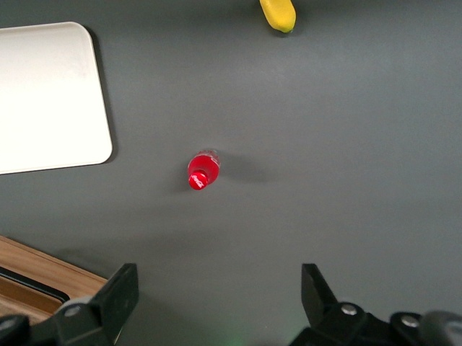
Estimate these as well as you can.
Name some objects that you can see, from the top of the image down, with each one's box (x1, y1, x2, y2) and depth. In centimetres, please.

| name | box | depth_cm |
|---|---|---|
| yellow banana | [260, 0, 296, 33] | 47.7 |
| white tray | [0, 22, 112, 174] | 55.3 |
| red bottle | [188, 149, 220, 190] | 44.0 |

